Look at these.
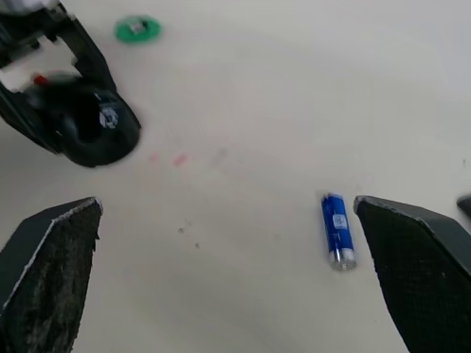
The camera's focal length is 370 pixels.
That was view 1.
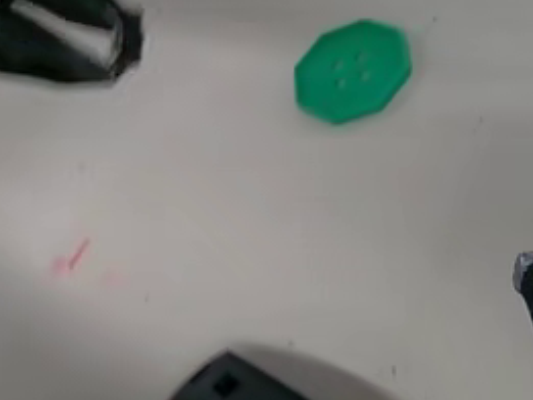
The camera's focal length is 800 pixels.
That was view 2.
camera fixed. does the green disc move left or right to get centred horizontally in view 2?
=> left
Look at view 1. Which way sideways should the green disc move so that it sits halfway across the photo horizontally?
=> right
